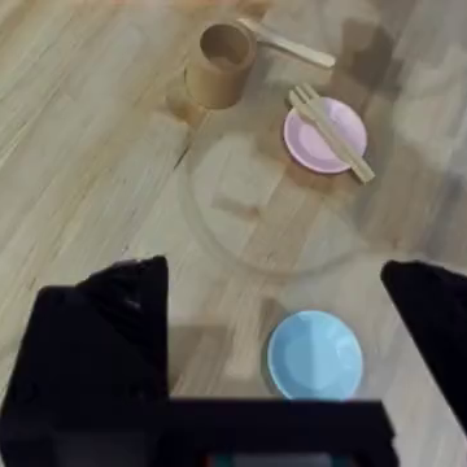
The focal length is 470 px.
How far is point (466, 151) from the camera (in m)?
0.465
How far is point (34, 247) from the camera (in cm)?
41.1
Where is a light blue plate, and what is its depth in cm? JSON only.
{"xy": [314, 356], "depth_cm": 39.6}
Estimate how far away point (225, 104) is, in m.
0.454
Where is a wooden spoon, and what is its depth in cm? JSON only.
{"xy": [283, 47], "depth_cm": 48.2}
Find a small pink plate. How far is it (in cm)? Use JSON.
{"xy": [311, 145], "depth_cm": 45.0}
